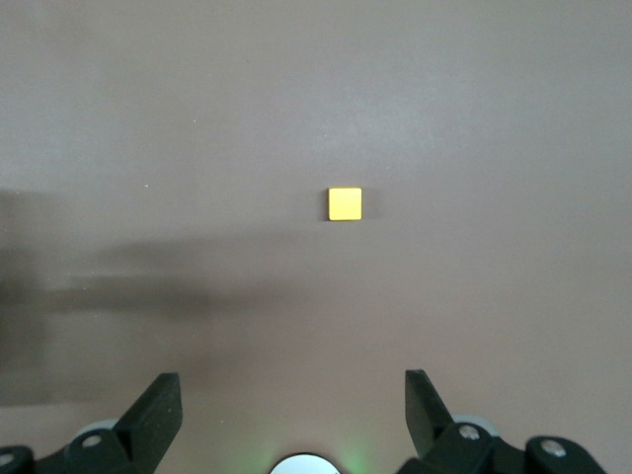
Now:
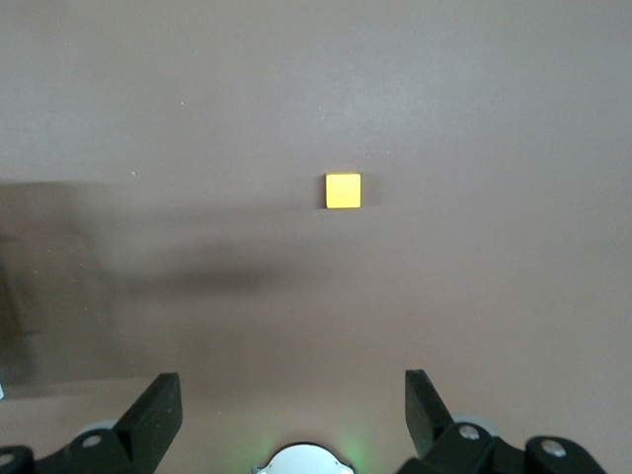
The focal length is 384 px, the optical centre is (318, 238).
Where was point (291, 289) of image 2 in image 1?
[294, 299]
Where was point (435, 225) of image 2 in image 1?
[433, 238]
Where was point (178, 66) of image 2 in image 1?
[192, 87]
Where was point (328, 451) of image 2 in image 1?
[328, 462]
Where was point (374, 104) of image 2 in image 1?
[374, 123]
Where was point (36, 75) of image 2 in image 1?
[60, 94]
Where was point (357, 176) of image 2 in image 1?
[359, 190]
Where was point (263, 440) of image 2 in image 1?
[264, 451]
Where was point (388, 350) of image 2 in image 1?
[388, 359]
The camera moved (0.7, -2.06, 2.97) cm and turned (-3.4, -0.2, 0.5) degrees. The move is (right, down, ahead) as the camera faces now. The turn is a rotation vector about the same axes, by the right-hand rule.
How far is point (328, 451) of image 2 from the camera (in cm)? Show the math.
In image 1: (328, 462)
Lens distortion: small
With the camera's turn undone = (328, 462) rotated by (3.4, 0.2, -0.5) degrees = (331, 432)
Shift in y = 432 - 451 = -19 px
Pixels from centre = 432 - 238 = 194 px
Depth = (focal length * move down - pixels from centre * move ahead) / shift = (384 * (-2.06) - 194 * 2.97) / (-19) = (-791.04 - 576.18) / (-19) = -1367.22 / (-19) = 72.0 cm
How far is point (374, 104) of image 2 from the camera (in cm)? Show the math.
In image 1: (374, 123)
Lens distortion: small
With the camera's turn undone = (374, 123) rotated by (3.4, 0.2, -0.5) degrees = (375, 97)
Shift in y = 97 - 104 = -7 px, too small to triangulate
Depth ≈ 58.9 cm
